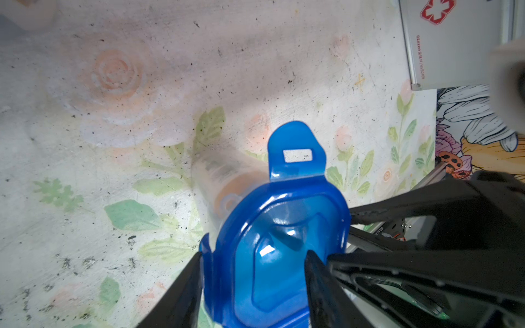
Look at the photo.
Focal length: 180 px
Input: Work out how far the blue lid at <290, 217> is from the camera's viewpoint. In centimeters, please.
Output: 9.8 centimeters.
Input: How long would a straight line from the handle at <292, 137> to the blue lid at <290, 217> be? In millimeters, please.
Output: 40 millimeters.
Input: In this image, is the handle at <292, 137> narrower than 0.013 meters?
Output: No.
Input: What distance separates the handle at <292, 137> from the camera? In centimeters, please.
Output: 9.4 centimeters.
